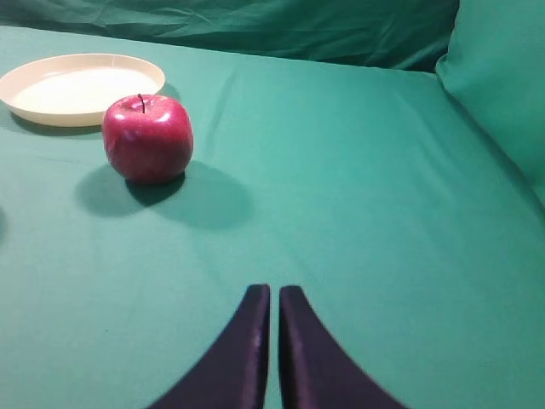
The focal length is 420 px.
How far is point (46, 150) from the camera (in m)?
0.418
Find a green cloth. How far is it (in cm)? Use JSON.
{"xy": [383, 214], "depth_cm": 37.2}
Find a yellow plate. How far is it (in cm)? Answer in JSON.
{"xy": [82, 88], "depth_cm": 53.1}
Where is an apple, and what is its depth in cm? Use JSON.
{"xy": [146, 139], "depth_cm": 34.0}
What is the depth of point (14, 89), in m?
0.497
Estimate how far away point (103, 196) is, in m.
0.367
